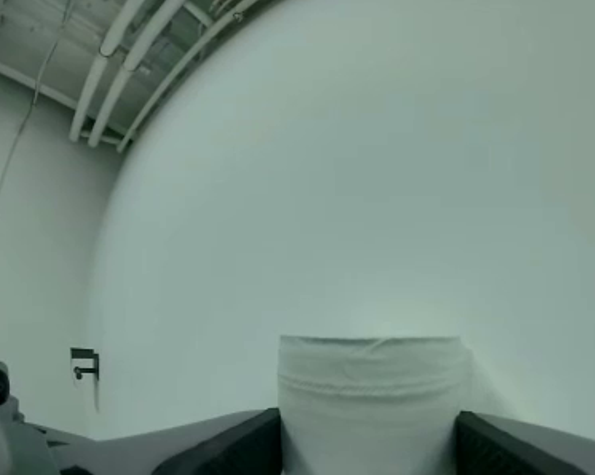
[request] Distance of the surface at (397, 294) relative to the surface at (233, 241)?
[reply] Roughly 20.6 centimetres in a straight line.
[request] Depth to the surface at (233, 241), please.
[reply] 29.3 centimetres.
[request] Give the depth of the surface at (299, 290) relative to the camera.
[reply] Close to 20.0 centimetres.
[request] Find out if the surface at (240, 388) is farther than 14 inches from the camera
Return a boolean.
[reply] false
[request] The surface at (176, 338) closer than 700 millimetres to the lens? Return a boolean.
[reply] true
